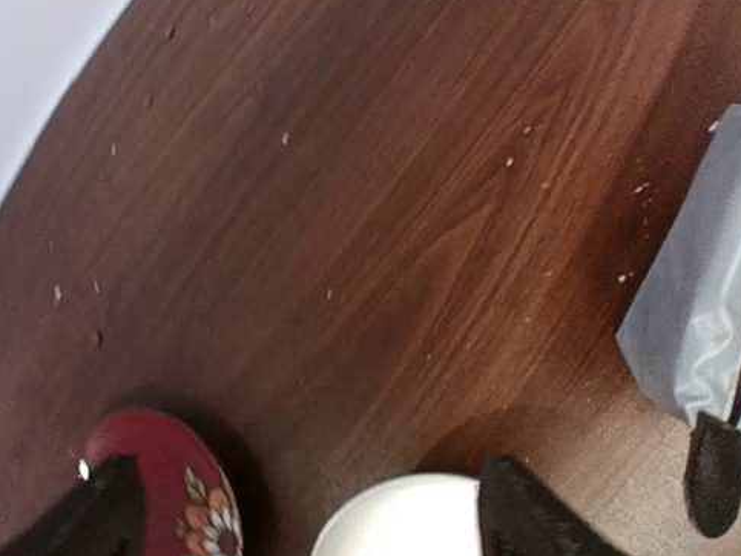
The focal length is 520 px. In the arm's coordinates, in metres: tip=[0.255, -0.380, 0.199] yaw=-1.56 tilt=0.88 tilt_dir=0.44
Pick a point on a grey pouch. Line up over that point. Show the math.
Grey pouch: at (700, 338)
Going straight down, the gripper lands at: (468, 428)
Error right in the image ≈ 0.098 m
Error up in the image ≈ 0.027 m
Image right, in the arm's axes = (cos(yaw), sin(yaw)) = (cos(-1.56), sin(-1.56)) = (0.011, -1.000)
Image up, in the arm's axes = (-sin(yaw), cos(yaw)) = (1.000, 0.011)
Move = error right × image right + error up × image up = 0.098 × (0.011, -1.000) + 0.027 × (1.000, 0.011) = (0.028, -0.098) m
Goal = tip + move = (0.255, -0.380) + (0.028, -0.098) = (0.283, -0.478) m
Length of the move = √(0.028² + (-0.098)²) = 0.102 m
Lined up before moving (within 0.02 m)? 0.102 ≥ 0.02, so no
